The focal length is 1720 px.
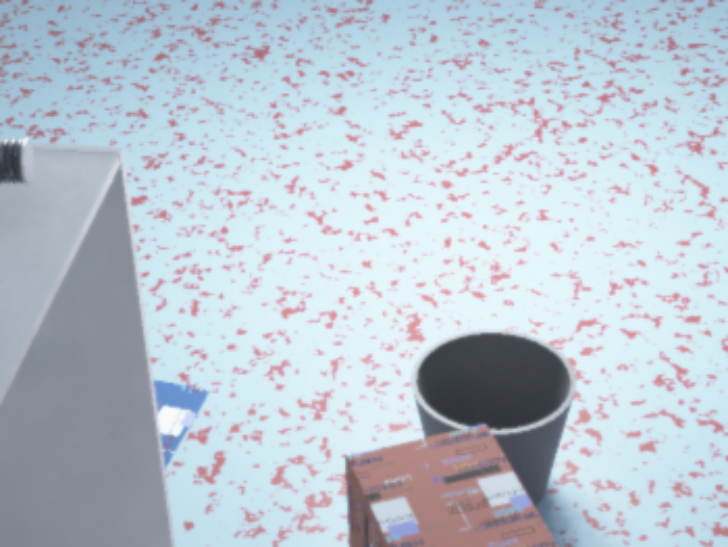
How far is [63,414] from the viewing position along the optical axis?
87.0 centimetres

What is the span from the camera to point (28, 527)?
924mm

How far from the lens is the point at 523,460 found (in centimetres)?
95.5

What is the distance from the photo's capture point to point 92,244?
2.629 ft

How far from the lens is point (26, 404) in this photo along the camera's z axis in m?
0.870

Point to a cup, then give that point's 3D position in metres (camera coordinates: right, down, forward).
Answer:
[500,396], at (0.079, 0.072, 1.022)

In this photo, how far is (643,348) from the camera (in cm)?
111.4
